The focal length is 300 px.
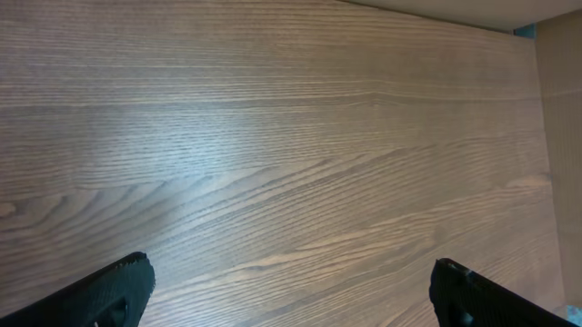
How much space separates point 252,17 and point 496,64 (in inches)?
25.62

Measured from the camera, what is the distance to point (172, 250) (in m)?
0.340

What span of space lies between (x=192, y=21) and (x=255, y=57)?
89 millimetres

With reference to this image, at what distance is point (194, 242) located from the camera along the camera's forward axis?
352mm

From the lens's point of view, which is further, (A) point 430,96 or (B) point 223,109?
(A) point 430,96

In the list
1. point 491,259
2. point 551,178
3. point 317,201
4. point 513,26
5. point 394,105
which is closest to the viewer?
point 317,201

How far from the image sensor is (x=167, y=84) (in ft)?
1.139

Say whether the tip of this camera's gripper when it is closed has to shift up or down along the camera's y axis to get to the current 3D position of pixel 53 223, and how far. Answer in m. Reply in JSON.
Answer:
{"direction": "down", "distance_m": 0.025}

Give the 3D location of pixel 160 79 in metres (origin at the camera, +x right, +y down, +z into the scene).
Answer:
(-0.154, -0.099, 0.343)

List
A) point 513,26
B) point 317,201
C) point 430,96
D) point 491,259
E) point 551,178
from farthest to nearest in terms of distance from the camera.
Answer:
point 551,178 > point 513,26 > point 491,259 > point 430,96 > point 317,201

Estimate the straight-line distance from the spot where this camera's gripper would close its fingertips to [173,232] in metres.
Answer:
0.285

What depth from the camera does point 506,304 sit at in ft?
0.211

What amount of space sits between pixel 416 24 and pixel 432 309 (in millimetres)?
554

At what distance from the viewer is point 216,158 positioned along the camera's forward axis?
0.371m

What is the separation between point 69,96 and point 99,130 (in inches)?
1.67

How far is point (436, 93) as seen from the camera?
1.972 ft

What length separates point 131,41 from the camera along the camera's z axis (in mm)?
330

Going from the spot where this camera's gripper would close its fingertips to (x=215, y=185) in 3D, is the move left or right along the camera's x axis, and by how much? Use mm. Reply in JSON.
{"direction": "left", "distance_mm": 95}

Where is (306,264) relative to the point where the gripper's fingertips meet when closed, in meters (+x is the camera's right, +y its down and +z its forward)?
(0.023, 0.112, 0.333)

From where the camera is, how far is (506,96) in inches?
29.28

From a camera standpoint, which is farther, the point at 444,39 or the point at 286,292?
the point at 444,39

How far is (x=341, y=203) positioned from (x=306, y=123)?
0.136 meters

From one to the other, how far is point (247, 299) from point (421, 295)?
1.143ft

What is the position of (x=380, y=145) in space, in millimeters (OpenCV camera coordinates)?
(154, -32, 514)

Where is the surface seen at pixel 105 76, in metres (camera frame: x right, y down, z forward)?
(-0.202, -0.095, 0.316)

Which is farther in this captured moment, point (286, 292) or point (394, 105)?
point (394, 105)

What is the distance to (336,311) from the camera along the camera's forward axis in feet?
1.476
